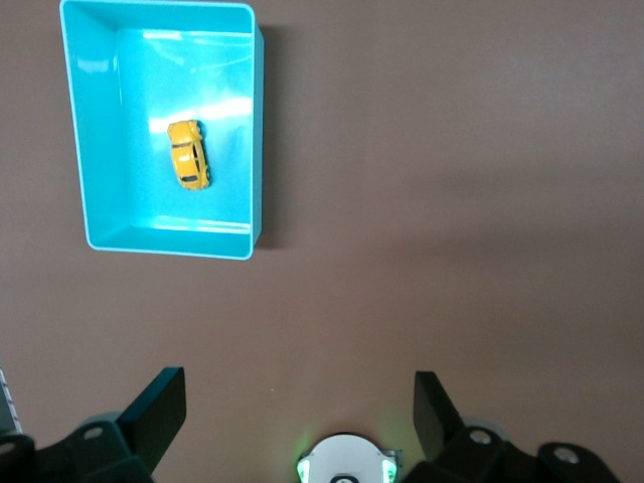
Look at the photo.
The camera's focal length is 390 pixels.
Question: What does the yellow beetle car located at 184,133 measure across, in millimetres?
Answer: about 48 mm

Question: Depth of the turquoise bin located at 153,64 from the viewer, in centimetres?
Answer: about 58 cm

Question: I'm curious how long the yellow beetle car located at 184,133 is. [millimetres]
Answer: about 103 mm

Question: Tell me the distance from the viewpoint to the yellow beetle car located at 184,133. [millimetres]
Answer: about 577 mm

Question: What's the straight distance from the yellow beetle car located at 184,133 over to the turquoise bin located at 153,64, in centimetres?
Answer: about 12 cm

